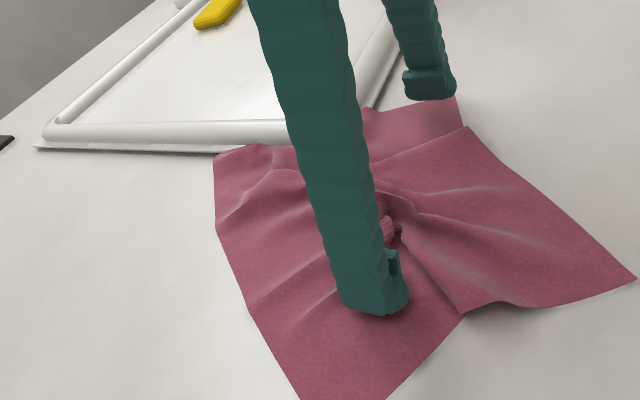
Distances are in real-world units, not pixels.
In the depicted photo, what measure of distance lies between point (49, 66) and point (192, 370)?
8.718 ft

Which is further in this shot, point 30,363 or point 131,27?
point 131,27

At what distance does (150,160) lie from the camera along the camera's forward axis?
53.9cm

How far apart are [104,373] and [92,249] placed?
173mm

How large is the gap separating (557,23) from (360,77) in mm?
235

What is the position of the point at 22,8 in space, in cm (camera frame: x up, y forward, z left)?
(107.2, 213.0, 166.6)

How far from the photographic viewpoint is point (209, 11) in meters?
0.817

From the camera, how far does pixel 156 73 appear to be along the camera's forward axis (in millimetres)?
743

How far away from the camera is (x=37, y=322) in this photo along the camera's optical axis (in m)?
0.389

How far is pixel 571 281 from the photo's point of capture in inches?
9.64

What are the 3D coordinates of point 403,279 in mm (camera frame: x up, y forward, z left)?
(-55, 263, -58)

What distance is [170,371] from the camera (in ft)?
0.985

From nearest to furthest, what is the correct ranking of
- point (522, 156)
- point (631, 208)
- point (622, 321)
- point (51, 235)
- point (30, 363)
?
1. point (622, 321)
2. point (631, 208)
3. point (522, 156)
4. point (30, 363)
5. point (51, 235)

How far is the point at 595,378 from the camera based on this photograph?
0.210m

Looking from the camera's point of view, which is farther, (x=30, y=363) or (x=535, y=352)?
(x=30, y=363)

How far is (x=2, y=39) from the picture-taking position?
6.767 ft

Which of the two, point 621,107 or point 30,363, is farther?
point 30,363

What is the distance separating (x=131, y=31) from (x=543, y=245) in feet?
3.862

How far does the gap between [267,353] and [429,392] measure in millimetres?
118

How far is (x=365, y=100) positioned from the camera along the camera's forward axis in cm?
44.6

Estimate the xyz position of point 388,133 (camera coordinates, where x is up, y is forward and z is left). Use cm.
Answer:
(7.1, 40.6, -7.3)

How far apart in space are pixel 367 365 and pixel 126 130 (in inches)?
19.51

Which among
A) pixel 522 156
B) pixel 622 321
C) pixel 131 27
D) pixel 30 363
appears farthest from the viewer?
pixel 131 27
